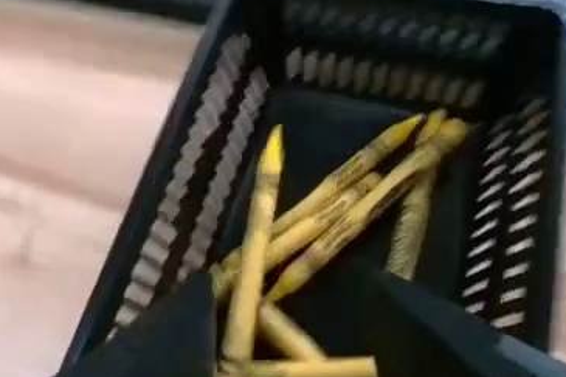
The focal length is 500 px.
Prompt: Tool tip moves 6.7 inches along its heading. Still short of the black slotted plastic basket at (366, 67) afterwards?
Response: no

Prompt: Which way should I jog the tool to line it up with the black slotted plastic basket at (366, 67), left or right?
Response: right

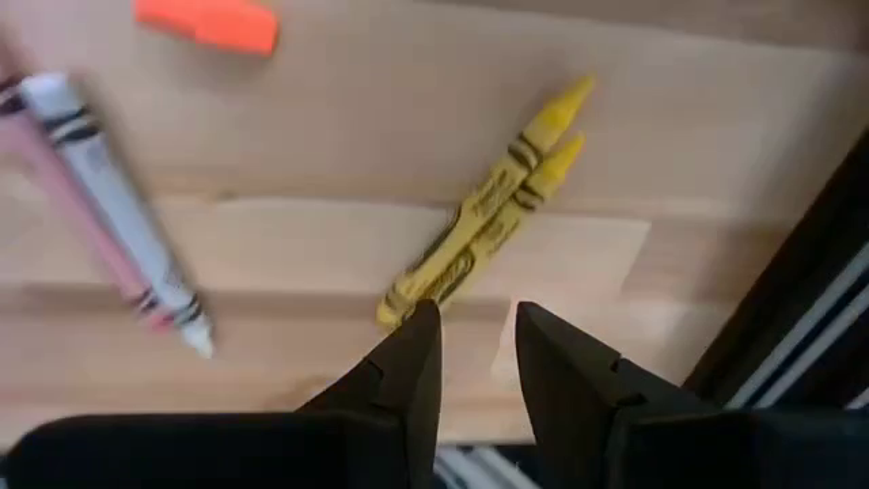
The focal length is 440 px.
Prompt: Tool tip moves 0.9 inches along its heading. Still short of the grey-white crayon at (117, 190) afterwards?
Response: no

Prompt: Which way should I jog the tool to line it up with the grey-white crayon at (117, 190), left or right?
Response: left

